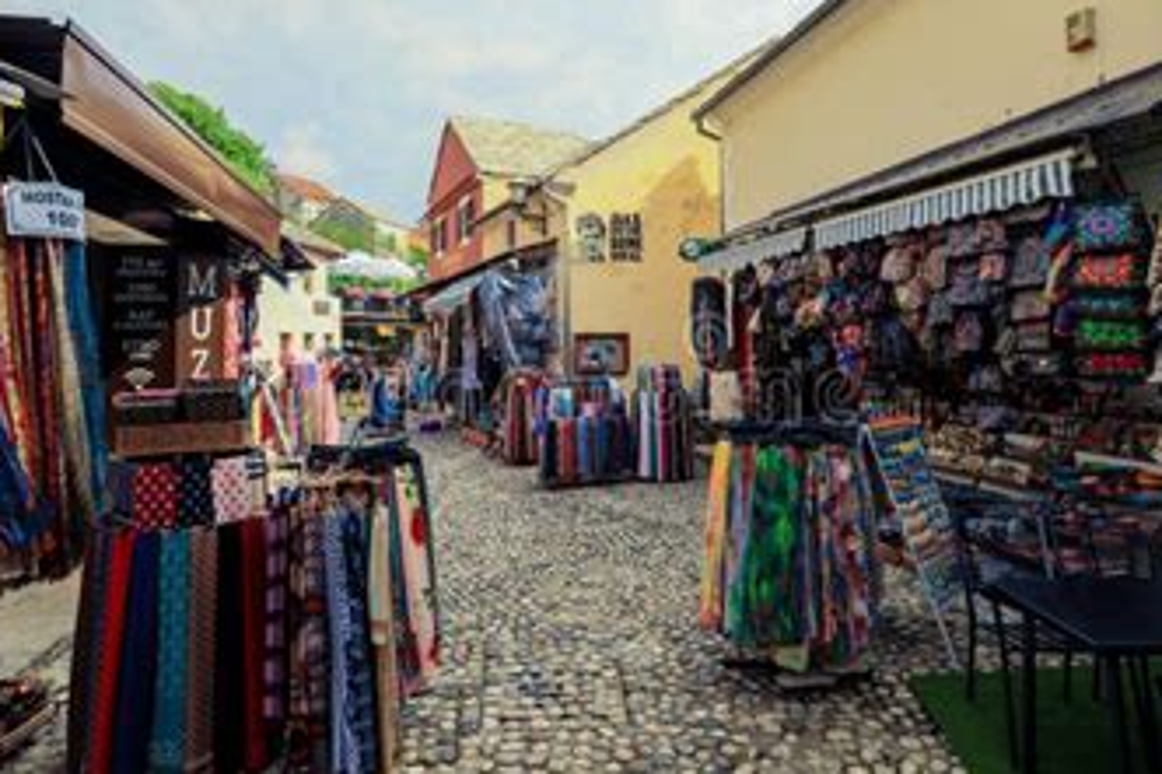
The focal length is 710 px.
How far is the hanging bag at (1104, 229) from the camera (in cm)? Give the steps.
Opposite edges: (1073, 228), (1142, 228)
Real size ≈ 37.2 cm
Apparent size = 1142 − 1073 = 69 px
Distance = focal length × real size ÷ apparent size = 710 × 37.2 ÷ 69 = 382.8 cm
